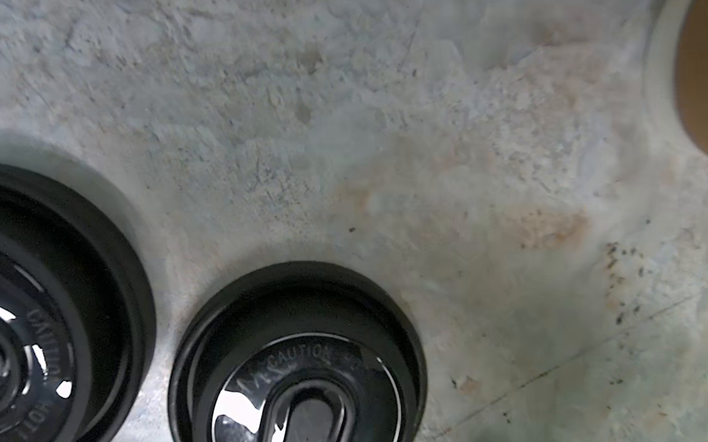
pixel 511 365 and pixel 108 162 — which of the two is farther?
pixel 511 365

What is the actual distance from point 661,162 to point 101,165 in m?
0.183

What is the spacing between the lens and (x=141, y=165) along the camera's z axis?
0.112 metres

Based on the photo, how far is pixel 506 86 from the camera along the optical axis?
14.0 centimetres

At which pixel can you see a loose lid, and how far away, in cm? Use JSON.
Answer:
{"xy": [297, 397], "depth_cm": 11.4}

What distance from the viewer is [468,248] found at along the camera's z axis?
14.5 centimetres

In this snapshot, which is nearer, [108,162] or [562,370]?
[108,162]

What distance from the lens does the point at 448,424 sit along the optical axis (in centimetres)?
15.5

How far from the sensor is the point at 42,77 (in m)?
0.102

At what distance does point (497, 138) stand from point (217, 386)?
113 millimetres

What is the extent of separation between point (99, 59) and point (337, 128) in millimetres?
69

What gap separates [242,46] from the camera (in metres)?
0.116

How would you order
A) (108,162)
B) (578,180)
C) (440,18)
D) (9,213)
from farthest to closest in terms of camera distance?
1. (578,180)
2. (440,18)
3. (108,162)
4. (9,213)

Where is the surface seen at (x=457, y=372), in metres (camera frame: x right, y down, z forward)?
(0.037, 0.053, 0.152)

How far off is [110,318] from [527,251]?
0.136 m

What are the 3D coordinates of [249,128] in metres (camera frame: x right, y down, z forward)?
(-0.032, -0.025, 0.119)

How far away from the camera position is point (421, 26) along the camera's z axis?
0.130 m

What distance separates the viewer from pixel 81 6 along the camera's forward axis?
10.3 centimetres
